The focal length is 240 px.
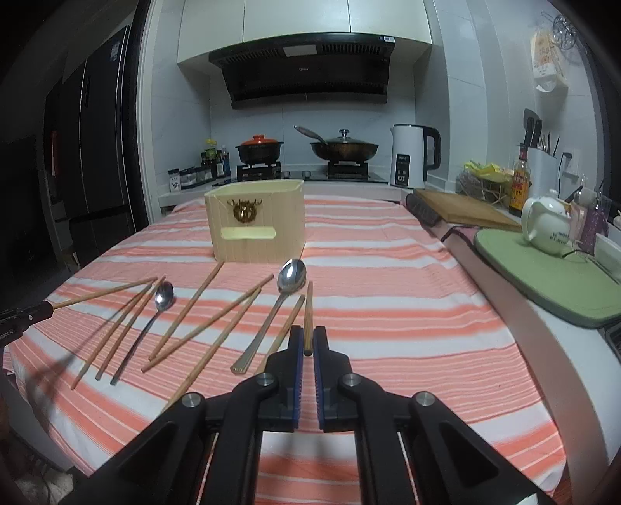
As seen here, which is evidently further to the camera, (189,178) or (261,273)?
(189,178)

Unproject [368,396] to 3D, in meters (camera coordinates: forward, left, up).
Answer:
(0.064, -0.019, -0.039)

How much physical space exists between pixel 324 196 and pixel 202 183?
698 millimetres

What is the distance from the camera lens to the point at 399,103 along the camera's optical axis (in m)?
1.069

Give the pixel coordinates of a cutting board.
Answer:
(462,206)

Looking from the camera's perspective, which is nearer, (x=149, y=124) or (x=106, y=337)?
(x=106, y=337)

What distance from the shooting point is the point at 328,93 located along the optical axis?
1.091 metres

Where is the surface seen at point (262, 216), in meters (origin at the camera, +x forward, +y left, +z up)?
(0.365, 0.068, 0.081)

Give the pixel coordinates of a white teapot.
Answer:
(547, 225)

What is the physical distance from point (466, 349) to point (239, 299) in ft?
0.935

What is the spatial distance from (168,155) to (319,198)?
0.791 m

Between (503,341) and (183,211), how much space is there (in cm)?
96.5

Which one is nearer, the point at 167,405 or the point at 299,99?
the point at 167,405

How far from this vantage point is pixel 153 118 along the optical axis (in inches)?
29.48

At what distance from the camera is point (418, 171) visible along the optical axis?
73.8 centimetres

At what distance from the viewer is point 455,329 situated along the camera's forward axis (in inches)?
9.25

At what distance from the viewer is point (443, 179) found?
84.4 centimetres

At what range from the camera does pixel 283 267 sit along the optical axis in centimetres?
35.6

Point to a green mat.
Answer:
[543, 268]

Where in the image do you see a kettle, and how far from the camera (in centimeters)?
[411, 155], 71.8 centimeters

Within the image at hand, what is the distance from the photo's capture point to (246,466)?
3.9 cm
